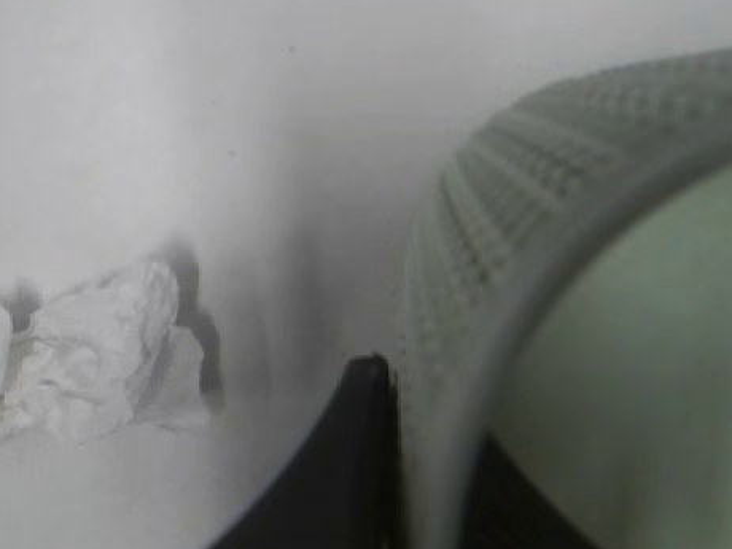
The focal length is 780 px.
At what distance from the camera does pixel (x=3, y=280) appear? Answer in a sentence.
Looking through the camera, pixel (x=3, y=280) is about 0.208 m away.
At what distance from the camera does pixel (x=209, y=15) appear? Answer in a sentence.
Looking through the camera, pixel (x=209, y=15) is about 0.203 m away.
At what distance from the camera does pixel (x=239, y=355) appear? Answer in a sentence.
Looking through the camera, pixel (x=239, y=355) is about 0.221 m away.
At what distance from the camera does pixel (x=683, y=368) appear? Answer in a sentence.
Looking through the camera, pixel (x=683, y=368) is about 0.158 m away.
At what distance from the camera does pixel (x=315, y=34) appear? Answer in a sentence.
Looking through the camera, pixel (x=315, y=34) is about 0.208 m away.
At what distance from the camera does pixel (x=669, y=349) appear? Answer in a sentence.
Looking through the camera, pixel (x=669, y=349) is about 0.157 m away.
